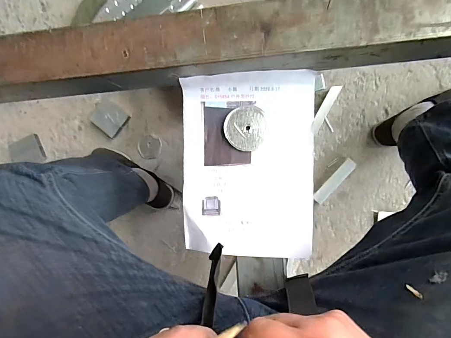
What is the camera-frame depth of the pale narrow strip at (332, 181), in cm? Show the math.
Edge pixels: (353, 160), (315, 202)
Real size across the view: about 14.9 cm
Apparent size = sqrt((353 - 315)^2 + (202 - 160)^2) = 57 px
Focal length: about 300 px
Depth = focal length * real size / apparent size = 300 * 14.9 / 57 = 78.4 cm
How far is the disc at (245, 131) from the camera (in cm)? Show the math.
Edge pixels: (245, 105), (245, 152)
Real size across the view: about 7.4 cm
Apparent size = 152 - 105 = 47 px
Depth = focal length * real size / apparent size = 300 * 7.4 / 47 = 47.2 cm
